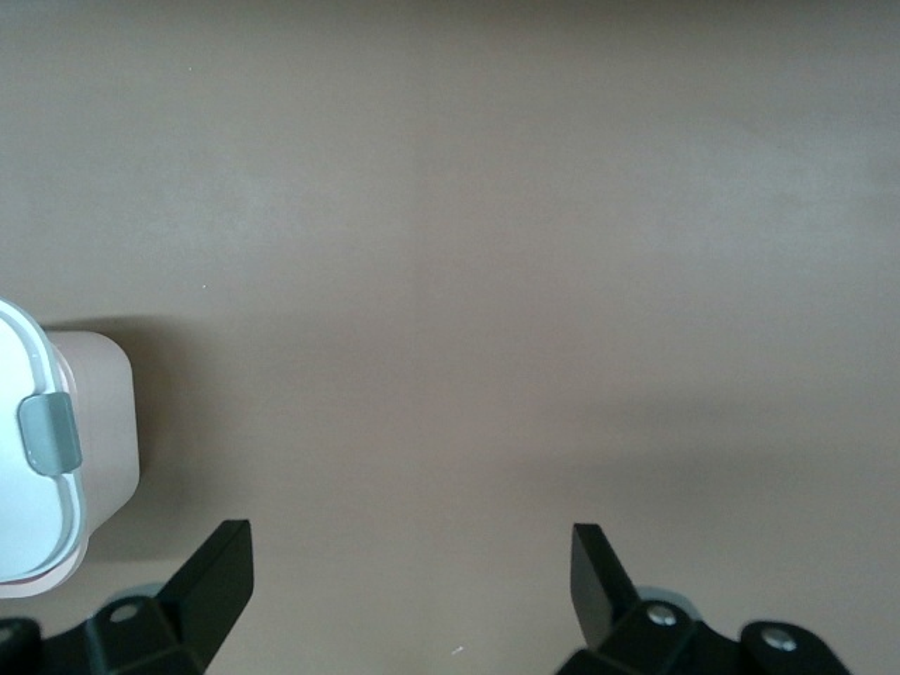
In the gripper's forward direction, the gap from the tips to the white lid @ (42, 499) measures 0.257 m.
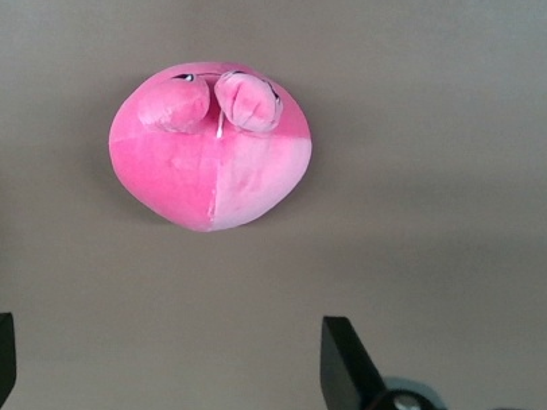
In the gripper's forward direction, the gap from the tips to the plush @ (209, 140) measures 0.262 m.
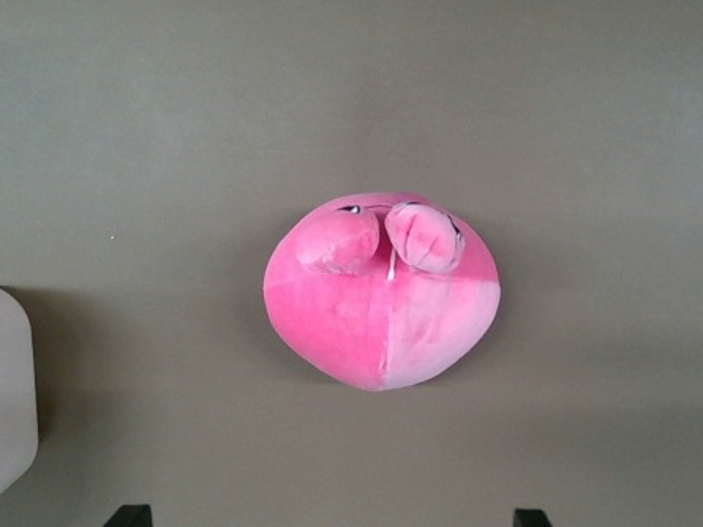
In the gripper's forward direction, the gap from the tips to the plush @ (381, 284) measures 0.266 m.
